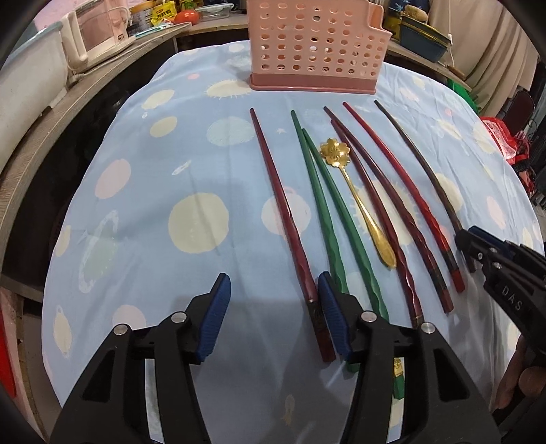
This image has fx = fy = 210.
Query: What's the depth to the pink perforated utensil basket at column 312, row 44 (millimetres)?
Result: 178 mm
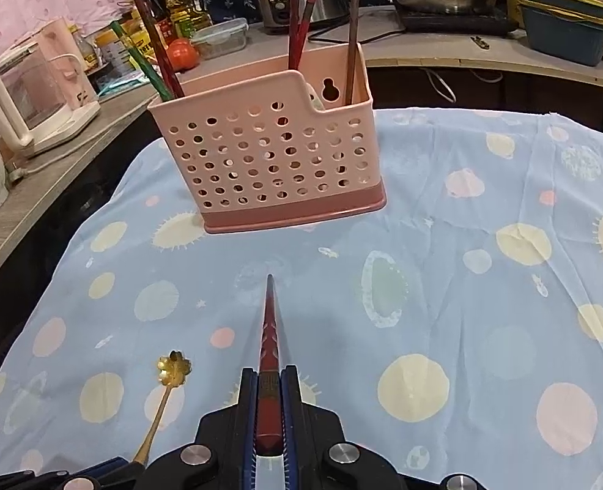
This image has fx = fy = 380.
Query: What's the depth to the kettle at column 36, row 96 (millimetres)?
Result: 604 mm
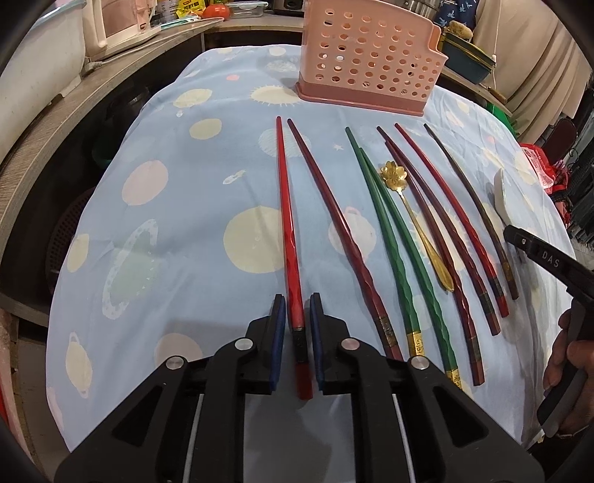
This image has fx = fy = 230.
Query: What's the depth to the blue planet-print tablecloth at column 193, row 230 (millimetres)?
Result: 141 mm
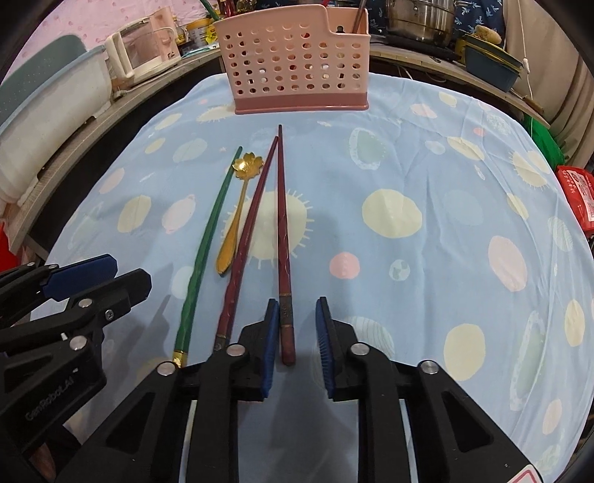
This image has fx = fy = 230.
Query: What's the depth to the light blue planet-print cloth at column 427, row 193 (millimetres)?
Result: 165 mm
